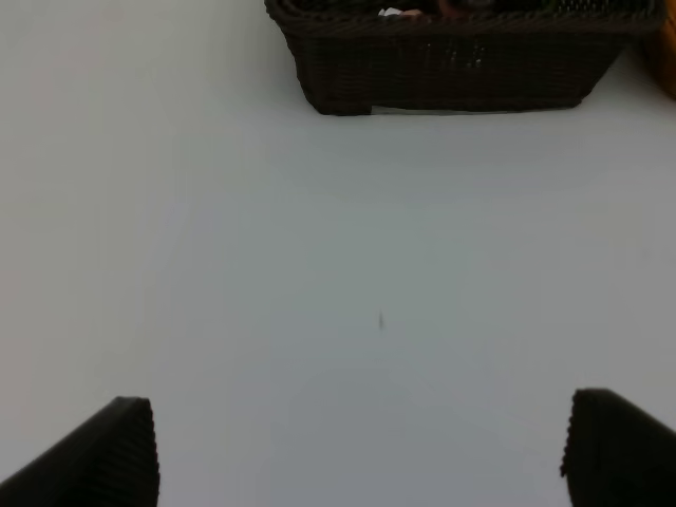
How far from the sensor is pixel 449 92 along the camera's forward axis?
0.512 m

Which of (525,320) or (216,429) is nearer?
(216,429)

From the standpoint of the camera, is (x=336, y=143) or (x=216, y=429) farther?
(x=336, y=143)

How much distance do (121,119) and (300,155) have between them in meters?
0.149

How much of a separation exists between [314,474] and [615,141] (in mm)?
368

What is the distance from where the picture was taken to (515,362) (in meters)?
0.404

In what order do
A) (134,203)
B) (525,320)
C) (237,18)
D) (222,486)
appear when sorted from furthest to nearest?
(237,18), (134,203), (525,320), (222,486)

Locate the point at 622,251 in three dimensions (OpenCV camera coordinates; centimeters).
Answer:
(20.4, 0.1, 46.3)

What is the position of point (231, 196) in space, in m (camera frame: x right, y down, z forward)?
(-0.078, -0.040, 0.481)

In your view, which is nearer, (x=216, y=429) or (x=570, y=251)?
(x=216, y=429)

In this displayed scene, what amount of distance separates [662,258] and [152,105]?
41.2 centimetres

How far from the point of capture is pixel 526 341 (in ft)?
1.357

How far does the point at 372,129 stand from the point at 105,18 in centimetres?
28.1

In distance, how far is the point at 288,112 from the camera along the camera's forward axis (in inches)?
21.26

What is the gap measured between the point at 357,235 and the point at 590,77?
228mm

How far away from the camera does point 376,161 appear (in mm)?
511

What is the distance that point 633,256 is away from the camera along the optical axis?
0.460m

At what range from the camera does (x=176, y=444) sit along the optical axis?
0.363m

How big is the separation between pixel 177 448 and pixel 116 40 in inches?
15.39

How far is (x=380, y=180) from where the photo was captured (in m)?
0.499

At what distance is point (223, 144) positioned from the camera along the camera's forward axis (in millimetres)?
515

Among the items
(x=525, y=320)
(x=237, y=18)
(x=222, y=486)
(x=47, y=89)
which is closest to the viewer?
(x=222, y=486)

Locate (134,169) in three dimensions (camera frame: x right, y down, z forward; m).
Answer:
(-0.154, -0.061, 0.493)
